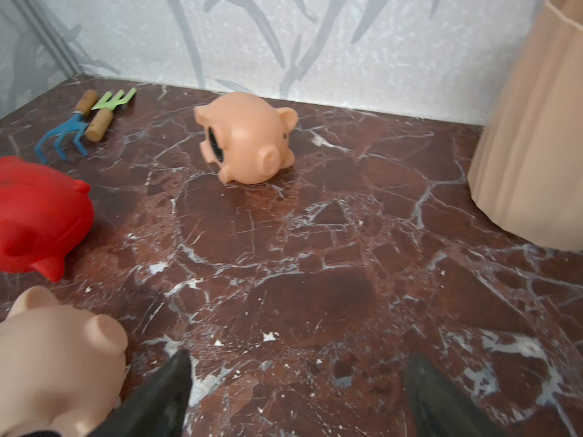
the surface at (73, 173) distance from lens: 40.9 cm
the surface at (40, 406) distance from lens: 17.0 cm
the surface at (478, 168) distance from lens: 28.9 cm
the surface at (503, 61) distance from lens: 36.3 cm
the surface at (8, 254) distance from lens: 24.2 cm
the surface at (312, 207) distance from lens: 33.2 cm
